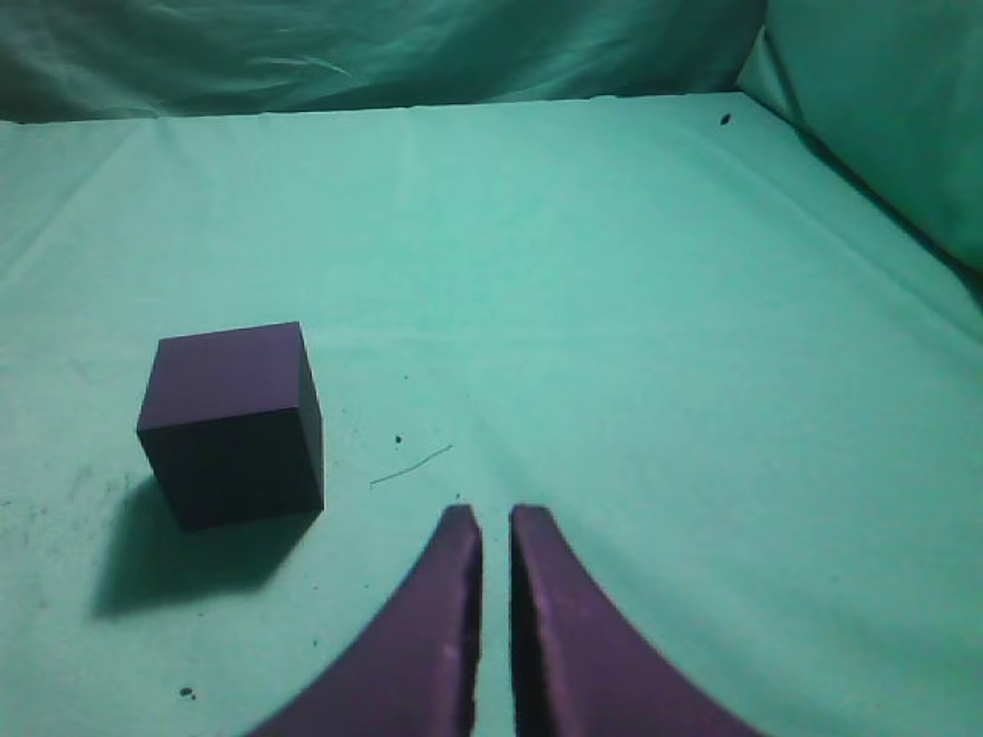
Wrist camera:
**Question:** For alignment with the block @ (232,423), what lateral step should the arm take?
1. left by 9 cm
2. right by 9 cm
**Answer:** 1

**Question:** Still short of the block @ (232,423) after the jaws advance 8 cm straight ahead?
1. Yes
2. No
**Answer:** 1

